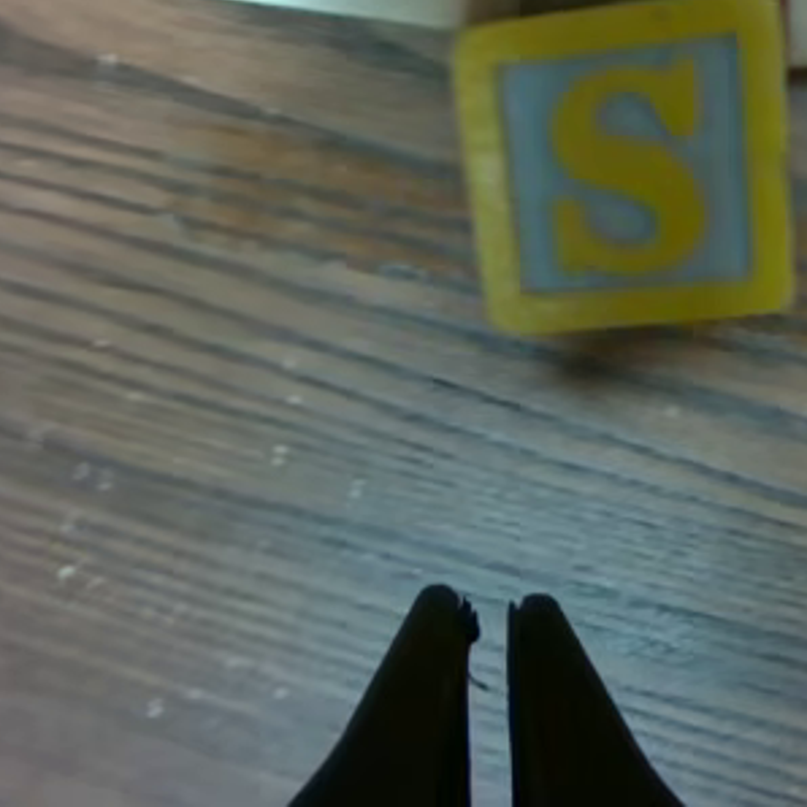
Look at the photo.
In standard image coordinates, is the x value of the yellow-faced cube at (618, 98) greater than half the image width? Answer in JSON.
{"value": "yes"}
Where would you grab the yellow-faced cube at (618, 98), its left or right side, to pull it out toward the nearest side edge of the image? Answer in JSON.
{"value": "right"}
